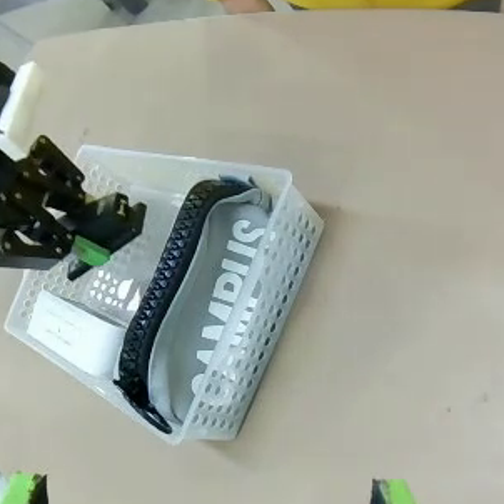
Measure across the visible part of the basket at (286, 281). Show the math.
Real size ≈ 21.4 cm
Edges: (111, 401), (212, 161)
Apparent size = √((212 - 111)² + (401 - 161)²) = 260 px
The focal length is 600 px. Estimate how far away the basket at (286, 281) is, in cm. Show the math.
Distance from the camera = focal length × real size / apparent size = 600 × 21.4 / 260 = 49.4 cm
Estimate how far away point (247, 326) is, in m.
0.44
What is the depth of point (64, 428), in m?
0.62
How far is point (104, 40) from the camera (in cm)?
81.6
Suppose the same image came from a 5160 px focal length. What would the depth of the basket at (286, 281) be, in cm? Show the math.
Distance from the camera = focal length × real size / apparent size = 5160 × 21.4 / 260 = 424.7 cm
